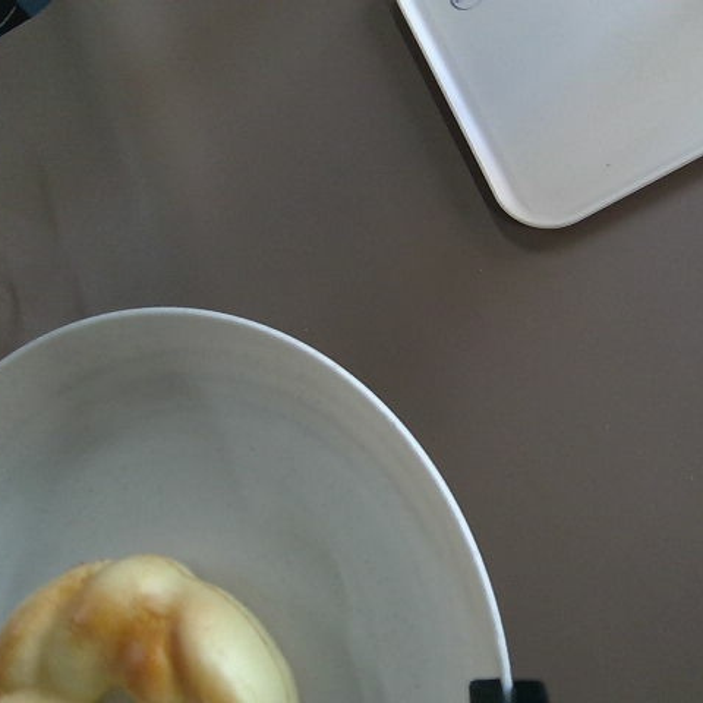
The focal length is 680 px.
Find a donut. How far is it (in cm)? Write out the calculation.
Pixel: (123, 636)
Endpoints: (2, 629), (264, 629)
Apparent size = 264 − 2 = 262 px
Actual size ≈ 6.8 cm
Depth = focal length × actual size / apparent size = 680 × 6.8 / 262 = 17.6 cm
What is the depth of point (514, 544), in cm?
36.0
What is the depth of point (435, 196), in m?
0.401
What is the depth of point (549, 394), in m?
0.367
